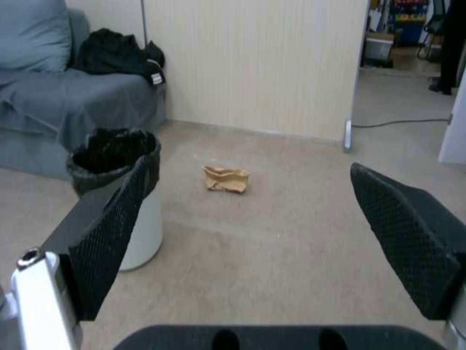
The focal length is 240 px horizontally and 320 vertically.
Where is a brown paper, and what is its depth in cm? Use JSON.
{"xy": [221, 179], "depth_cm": 102.2}
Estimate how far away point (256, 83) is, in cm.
148.3
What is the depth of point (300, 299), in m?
0.62
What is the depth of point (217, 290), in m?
0.65
